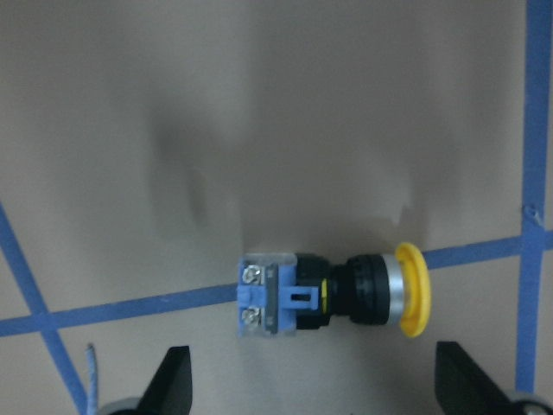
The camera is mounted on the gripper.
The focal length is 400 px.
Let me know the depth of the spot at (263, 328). Roughly 6.1 in.
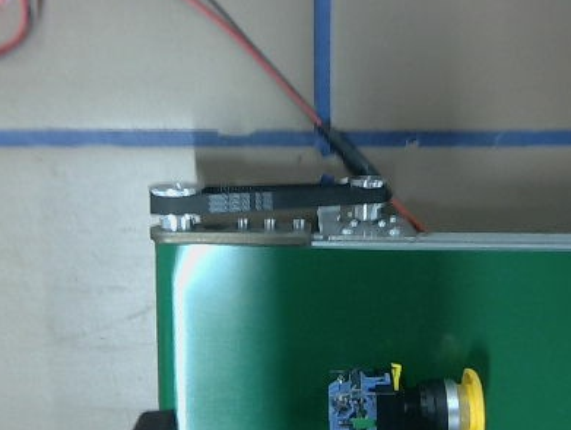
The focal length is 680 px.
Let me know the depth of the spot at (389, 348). Roughly 13.9 in.
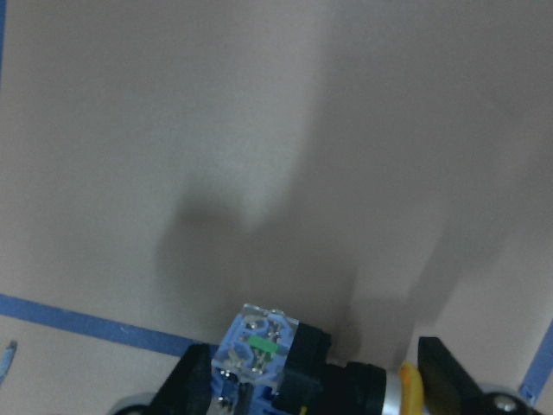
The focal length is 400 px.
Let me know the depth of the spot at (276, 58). Roughly 5.7 in.
